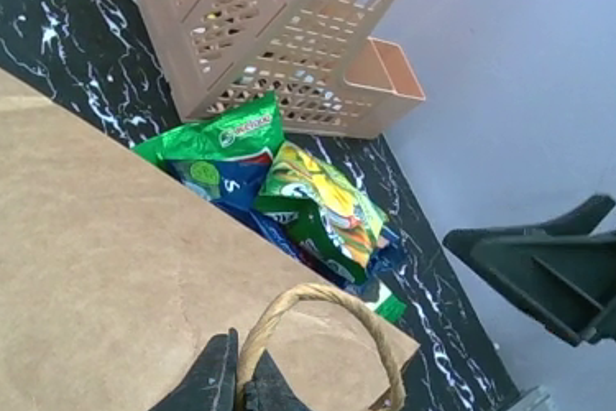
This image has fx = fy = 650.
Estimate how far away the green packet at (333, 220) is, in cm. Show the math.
Physical size ≈ 12.6 cm
Edge pixels: (269, 170), (374, 252)
Size in pixels = sqrt((374 - 269)^2 + (252 - 170)^2) = 133 px
Distance = focal length * physical size / size in pixels = 650 * 12.6 / 133 = 61.6 cm
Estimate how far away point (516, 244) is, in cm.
38.3
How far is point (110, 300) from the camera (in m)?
0.23
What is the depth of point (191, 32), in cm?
61.5
